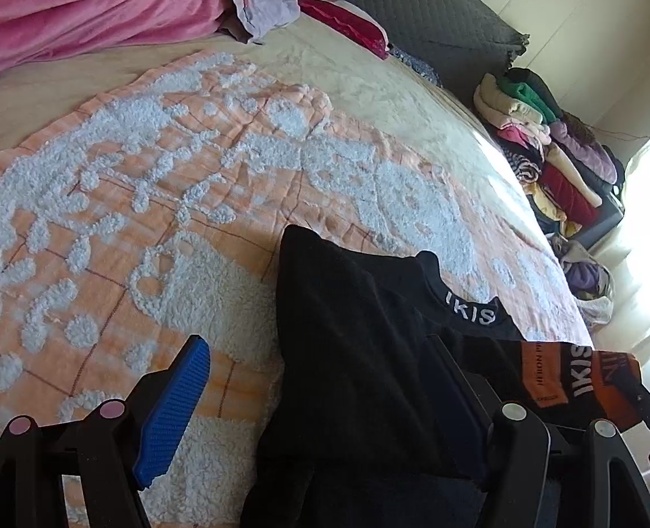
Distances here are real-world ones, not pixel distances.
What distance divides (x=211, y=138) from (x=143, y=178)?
10.5cm

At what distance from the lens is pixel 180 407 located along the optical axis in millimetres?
82

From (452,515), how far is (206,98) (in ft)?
1.51

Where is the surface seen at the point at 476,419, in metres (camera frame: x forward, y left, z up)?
(0.070, -0.036, -0.037)

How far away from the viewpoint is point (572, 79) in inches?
69.02

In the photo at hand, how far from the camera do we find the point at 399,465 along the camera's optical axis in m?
0.18

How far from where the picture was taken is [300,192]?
0.34 metres

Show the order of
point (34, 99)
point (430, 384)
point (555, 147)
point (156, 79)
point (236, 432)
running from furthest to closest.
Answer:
point (555, 147), point (156, 79), point (34, 99), point (236, 432), point (430, 384)

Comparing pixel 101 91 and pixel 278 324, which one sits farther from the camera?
pixel 101 91

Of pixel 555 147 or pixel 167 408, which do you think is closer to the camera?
pixel 167 408

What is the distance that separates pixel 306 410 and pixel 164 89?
35.6cm

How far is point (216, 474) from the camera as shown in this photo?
149 millimetres

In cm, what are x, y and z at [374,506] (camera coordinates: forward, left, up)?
(16.7, -3.1, -14.3)

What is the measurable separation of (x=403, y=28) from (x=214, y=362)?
1960 millimetres

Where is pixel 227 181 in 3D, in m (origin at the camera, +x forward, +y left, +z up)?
(0.287, 0.084, 0.072)

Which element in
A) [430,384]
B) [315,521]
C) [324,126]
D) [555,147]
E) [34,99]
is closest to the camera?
[430,384]

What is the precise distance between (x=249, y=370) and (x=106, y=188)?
0.17 metres

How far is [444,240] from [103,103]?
1.455ft

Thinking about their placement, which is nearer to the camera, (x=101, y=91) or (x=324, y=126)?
(x=101, y=91)

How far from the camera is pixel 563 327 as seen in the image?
553mm

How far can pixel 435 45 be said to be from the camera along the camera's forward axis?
158.6cm

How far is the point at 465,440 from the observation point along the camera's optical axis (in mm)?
71

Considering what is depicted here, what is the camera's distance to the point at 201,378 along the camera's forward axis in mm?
100
